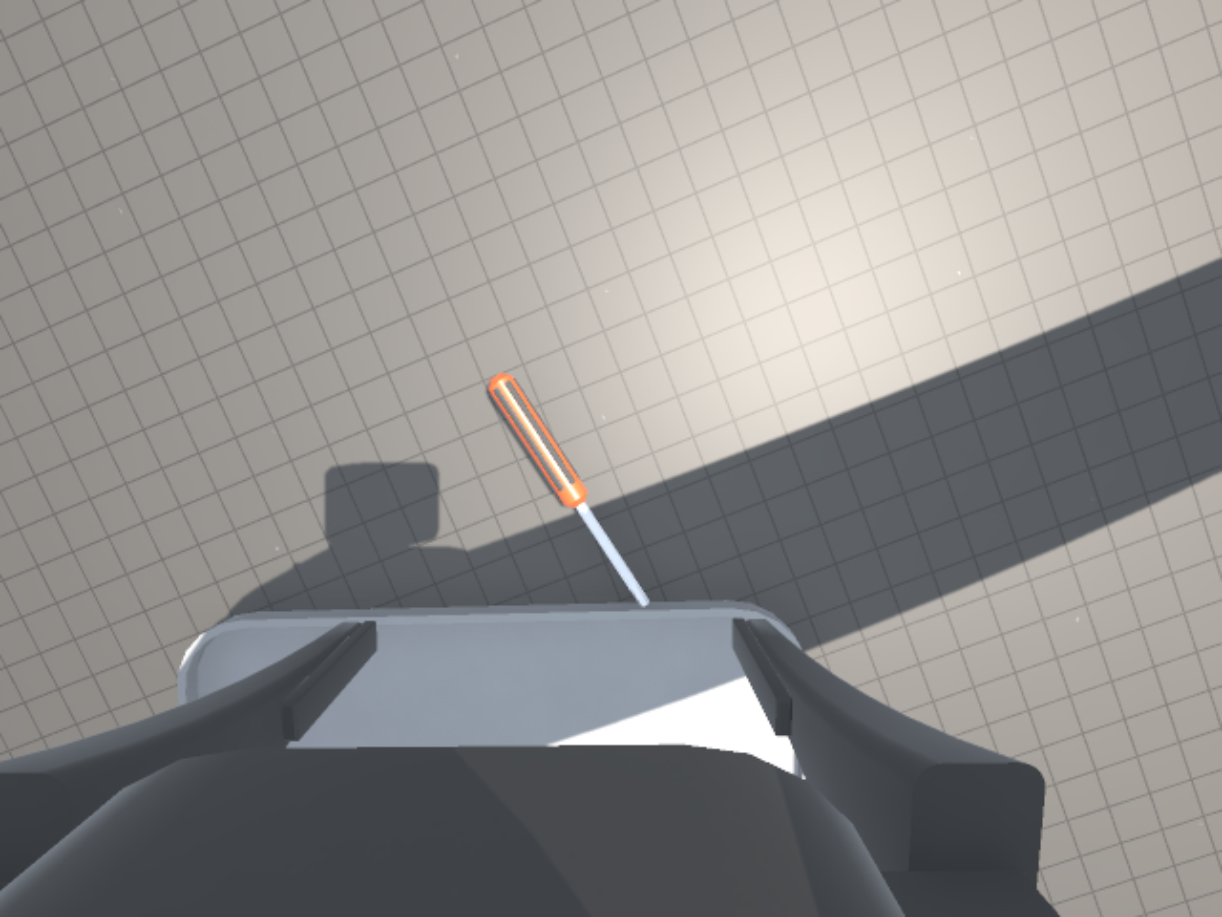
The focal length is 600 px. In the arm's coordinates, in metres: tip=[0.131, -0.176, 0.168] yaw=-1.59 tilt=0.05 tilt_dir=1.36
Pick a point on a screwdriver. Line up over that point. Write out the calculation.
Screwdriver: at (554, 465)
Going straight down, the gripper lands at: (599, 495)
Offset right in the image: about -0.020 m
Offset up in the image: about 0.016 m
Image right, in the arm's axes = (cos(yaw), sin(yaw)) = (cos(-1.59), sin(-1.59)) = (-0.019, -1.000)
Image up, in the arm's axes = (-sin(yaw), cos(yaw)) = (1.000, -0.019)
Move = offset right * image right + offset up * image up = -0.020 * (-0.019, -1.000) + 0.016 * (1.000, -0.019) = (0.016, 0.020) m
Target = tip + move = (0.131, -0.176) + (0.016, 0.020) = (0.147, -0.156) m
Length of the move = sqrt(0.016^2 + 0.020^2) = 0.026 m
Lined up before moving (within 0.02 m)? 0.026 >= 0.02, so no
